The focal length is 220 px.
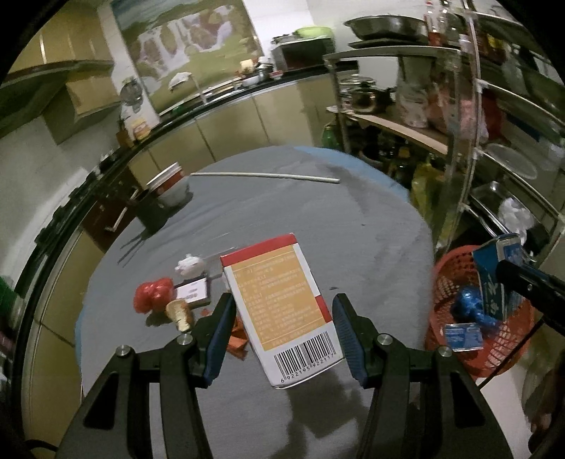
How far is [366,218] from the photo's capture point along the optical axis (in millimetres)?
344

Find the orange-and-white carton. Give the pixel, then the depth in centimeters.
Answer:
[283,304], 11.3 centimeters

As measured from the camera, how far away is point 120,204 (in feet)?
2.832

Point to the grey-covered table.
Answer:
(318, 226)

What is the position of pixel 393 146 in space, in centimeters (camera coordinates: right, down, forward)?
(55.1, -46.9, 88.8)

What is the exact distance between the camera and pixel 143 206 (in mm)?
486

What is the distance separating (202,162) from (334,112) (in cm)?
102.1

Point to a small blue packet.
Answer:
[463, 335]

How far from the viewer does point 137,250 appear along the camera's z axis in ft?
1.647

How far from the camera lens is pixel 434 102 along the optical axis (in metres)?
0.432

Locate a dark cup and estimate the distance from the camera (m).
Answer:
(152, 212), 0.509 m

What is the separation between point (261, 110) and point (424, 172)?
117.6cm

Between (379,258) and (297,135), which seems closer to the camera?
(379,258)

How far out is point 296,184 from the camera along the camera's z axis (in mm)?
476

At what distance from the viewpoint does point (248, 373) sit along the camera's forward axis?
22.9 centimetres

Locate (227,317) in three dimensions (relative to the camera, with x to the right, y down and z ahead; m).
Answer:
(-0.027, 0.037, 0.099)

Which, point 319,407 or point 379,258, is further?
point 379,258

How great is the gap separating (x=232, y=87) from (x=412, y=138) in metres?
1.693

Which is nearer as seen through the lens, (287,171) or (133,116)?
(287,171)

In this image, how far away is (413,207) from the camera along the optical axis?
31.1 centimetres

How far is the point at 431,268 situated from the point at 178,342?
305mm
